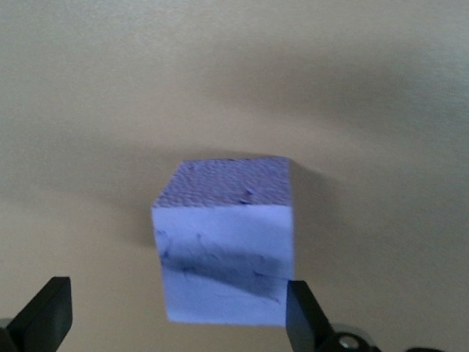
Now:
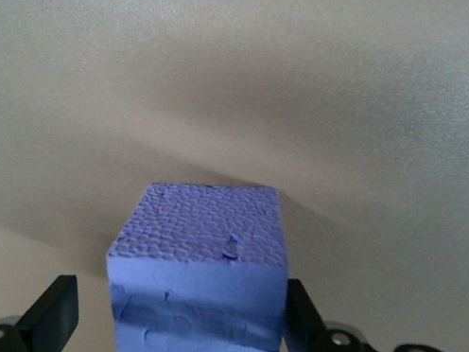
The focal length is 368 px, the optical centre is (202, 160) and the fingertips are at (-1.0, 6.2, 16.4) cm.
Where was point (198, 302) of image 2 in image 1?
[224, 241]
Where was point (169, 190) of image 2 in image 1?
[198, 164]
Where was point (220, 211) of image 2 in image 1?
[239, 175]
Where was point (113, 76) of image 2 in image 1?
[138, 77]
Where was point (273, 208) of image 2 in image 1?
[283, 170]
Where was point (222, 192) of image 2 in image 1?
[241, 163]
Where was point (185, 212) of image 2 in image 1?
[211, 177]
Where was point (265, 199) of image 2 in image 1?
[277, 165]
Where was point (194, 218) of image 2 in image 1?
[218, 181]
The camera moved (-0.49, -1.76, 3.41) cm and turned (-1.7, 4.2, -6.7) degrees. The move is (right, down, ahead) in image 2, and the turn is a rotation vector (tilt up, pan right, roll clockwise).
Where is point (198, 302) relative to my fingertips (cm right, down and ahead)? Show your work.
Match in image 1: (224, 241)
Lens distortion: small
Corrected for the turn = (224, 241) rotated by (1.7, -4.2, 6.7) degrees = (188, 230)
Disparity in y = 230 − 302 = -72 px
Pixels from centre = 230 − 160 = 70 px
Depth = (focal length × move down − pixels from centre × move ahead) ÷ disparity = (368 × (-1.76) − 70 × 3.41) ÷ (-72) = (-647.68 − 238.7) ÷ (-72) = -886.38 ÷ (-72) = 12.3 cm
Right of the camera = (x − centre x) × depth ÷ focal length = (198 − 202) × 12.3 ÷ 368 = -0.1 cm
Down from the camera = (y − centre y) × depth ÷ focal length = (302 − 160) × 12.3 ÷ 368 = 4.7 cm
Offset = (right, down, depth) − fingertips = (-0.1, 4.7, 12.3) − (-1.0, 6.2, 16.4) = (0.9, -1.5, -4.1) cm
Between the fingers? maybe
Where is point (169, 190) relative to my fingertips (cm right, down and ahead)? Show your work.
Match in image 1: (198, 164)
Lens distortion: small
Corrected for the turn = (198, 164) rotated by (1.7, -4.2, 6.7) degrees = (171, 151)
Disparity in y = 151 − 190 = -39 px
Pixels from centre = 151 − 160 = -9 px
Depth = (focal length × move down − pixels from centre × move ahead) ÷ disparity = (368 × (-1.76) − (-9) × 3.41) ÷ (-39) = (-647.68 − (-30.69)) ÷ (-39) = -616.99 ÷ (-39) = 15.8 cm
Right of the camera = (x − centre x) × depth ÷ focal length = (169 − 202) × 15.8 ÷ 368 = -1.4 cm
Down from the camera = (y − centre y) × depth ÷ focal length = (190 − 160) × 15.8 ÷ 368 = 1.3 cm
Offset = (right, down, depth) − fingertips = (-1.4, 1.3, 15.8) − (-1.0, 6.2, 16.4) = (-0.4, -4.9, -0.6) cm
Between the fingers? no
